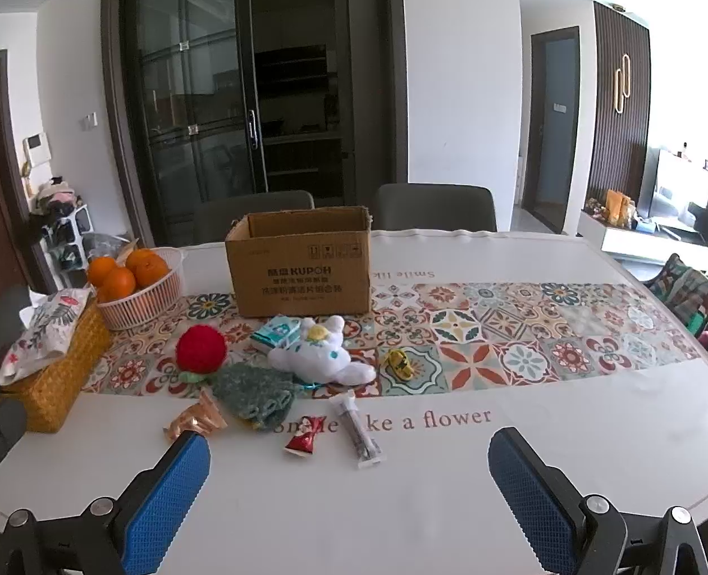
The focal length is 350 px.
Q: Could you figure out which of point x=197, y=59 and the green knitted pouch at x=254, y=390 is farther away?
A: point x=197, y=59
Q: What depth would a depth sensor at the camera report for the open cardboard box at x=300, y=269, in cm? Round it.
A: 54
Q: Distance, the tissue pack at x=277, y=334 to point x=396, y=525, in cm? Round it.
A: 33
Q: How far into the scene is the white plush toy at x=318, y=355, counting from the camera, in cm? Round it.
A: 43
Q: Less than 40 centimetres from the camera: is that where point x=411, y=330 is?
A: no
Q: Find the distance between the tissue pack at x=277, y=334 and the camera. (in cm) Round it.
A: 51
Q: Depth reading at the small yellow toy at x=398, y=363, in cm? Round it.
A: 46
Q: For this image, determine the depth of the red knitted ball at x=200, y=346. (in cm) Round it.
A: 44
